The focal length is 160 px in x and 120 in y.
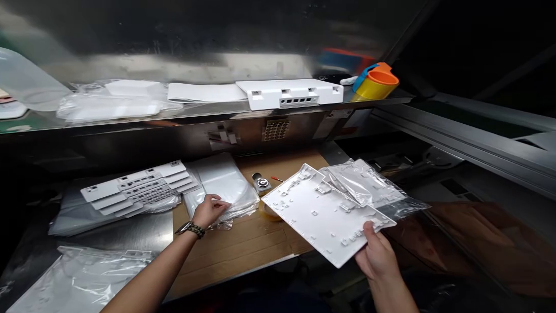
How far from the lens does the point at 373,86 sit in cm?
41.1

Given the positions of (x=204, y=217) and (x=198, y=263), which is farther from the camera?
(x=198, y=263)

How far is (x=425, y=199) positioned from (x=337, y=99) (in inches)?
45.61

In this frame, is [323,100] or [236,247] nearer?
[323,100]

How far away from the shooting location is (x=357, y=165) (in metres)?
0.647

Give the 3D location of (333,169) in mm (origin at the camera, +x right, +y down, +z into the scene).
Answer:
(213, 65, 618)

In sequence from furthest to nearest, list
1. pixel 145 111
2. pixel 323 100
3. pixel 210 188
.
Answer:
pixel 210 188
pixel 323 100
pixel 145 111

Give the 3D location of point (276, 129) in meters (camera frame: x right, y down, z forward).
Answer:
(-0.005, -0.140, 0.624)

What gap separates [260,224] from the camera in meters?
0.523

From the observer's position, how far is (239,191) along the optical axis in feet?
1.833

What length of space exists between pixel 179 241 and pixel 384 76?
702mm

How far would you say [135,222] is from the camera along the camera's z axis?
49.3 centimetres

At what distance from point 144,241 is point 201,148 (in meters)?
0.435

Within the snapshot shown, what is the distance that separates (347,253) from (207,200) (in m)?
0.376

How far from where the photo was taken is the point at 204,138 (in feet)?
2.121

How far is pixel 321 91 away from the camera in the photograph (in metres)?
0.368

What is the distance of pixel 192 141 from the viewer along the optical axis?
25.11 inches

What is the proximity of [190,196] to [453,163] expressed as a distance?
953 millimetres

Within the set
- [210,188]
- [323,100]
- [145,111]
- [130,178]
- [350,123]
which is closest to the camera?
[145,111]

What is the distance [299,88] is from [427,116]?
59.2 centimetres

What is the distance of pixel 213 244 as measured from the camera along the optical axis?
18.76 inches

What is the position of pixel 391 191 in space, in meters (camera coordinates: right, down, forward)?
(0.387, 0.161, 0.547)
